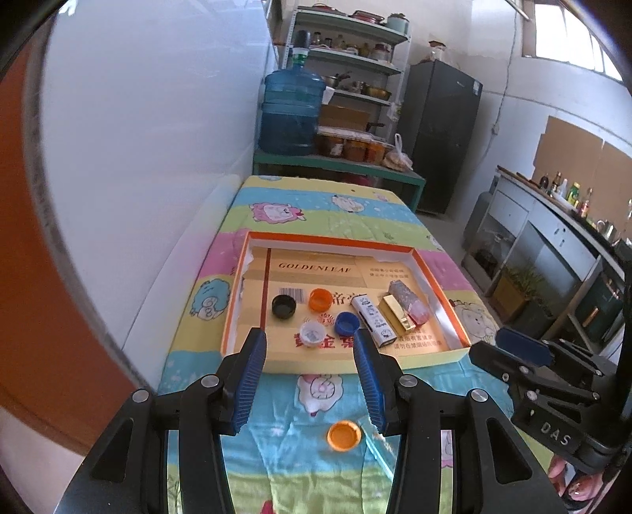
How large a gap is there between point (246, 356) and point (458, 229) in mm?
2479

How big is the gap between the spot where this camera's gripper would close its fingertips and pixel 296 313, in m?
0.176

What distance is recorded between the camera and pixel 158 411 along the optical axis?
0.198ft

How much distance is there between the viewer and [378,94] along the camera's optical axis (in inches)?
63.32

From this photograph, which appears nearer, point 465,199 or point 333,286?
point 333,286

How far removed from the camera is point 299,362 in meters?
0.223

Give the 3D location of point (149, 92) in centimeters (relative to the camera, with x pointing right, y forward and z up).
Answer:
(-13.7, 13.0, 15.2)

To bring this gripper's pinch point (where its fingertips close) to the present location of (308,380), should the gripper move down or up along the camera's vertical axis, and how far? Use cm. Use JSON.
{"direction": "down", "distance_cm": 8.0}

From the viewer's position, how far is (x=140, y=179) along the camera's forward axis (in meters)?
0.159

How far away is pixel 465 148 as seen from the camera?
67.93 inches

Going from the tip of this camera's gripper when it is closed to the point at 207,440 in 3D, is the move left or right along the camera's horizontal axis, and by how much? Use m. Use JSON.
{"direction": "left", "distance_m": 0.027}

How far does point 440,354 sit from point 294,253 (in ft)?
0.890

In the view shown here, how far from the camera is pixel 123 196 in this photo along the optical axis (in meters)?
0.140

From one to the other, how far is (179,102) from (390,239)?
46.4 cm

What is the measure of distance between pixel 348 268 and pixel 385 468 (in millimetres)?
299

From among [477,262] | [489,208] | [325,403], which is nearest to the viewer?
[325,403]

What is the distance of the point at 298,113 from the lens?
88.0 cm

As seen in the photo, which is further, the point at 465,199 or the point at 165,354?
the point at 465,199

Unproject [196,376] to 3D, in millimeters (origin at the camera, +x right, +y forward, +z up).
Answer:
(-119, 217, -109)

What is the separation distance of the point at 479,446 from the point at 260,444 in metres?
0.196

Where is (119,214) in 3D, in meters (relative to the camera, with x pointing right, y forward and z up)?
(-0.144, 0.138, 0.043)

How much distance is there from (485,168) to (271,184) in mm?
2125

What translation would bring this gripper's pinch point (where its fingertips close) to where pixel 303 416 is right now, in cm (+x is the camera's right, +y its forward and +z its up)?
(-0.7, 7.5, -10.5)

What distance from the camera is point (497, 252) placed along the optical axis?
128.0 centimetres

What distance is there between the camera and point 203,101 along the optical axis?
258 mm

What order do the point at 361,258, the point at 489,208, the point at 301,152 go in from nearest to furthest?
1. the point at 361,258
2. the point at 301,152
3. the point at 489,208

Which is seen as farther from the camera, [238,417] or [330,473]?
[330,473]
